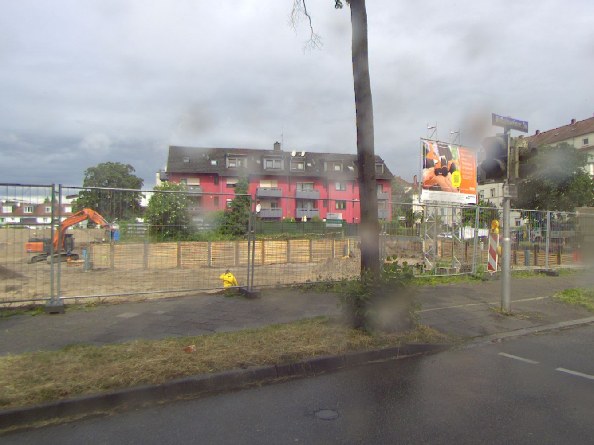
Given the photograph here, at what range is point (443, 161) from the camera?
49.7 ft

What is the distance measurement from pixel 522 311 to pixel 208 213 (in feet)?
149

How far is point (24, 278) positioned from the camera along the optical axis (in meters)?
30.3

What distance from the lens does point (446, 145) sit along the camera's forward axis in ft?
50.6

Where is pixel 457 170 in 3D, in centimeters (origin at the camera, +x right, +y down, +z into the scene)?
(575, -181, 1565)

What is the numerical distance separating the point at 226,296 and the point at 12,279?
1107 inches

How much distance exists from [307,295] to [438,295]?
2720 millimetres

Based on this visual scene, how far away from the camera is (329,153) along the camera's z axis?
235ft

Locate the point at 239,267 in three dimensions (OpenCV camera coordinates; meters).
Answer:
(-5.21, 3.84, 39.36)

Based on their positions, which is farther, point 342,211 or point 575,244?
point 575,244

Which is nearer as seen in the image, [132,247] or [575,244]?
[575,244]

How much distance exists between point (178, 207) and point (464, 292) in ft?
122

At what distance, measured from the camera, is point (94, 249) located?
3936cm

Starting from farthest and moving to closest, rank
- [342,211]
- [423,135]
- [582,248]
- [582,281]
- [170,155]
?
[170,155] → [582,248] → [423,135] → [582,281] → [342,211]

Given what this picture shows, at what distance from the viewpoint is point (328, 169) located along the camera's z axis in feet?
218

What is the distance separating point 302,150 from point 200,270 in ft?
124

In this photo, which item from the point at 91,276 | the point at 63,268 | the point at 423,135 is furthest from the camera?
the point at 63,268

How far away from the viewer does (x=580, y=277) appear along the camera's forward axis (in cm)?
1231

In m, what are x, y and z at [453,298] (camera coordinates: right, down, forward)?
(3.02, 1.41, 8.41)

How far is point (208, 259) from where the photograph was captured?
43.9 m

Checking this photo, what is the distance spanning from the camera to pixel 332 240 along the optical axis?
5169 cm

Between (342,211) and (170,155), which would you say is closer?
(342,211)

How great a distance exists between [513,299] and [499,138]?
325 centimetres
